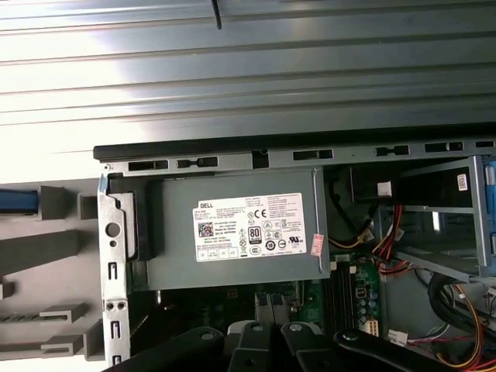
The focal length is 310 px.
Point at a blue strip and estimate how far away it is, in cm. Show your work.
Location: (15, 200)
Edges: (18, 213), (19, 190)
Size in the image = √((19 − 18)² + (213 − 190)²) = 23 px
Physical size ≈ 2.3 cm
Distance = focal length × physical size / size in the image = 310 × 2.3 / 23 = 31.0 cm
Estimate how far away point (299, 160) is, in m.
0.210
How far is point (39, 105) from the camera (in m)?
0.378
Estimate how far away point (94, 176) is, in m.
0.375
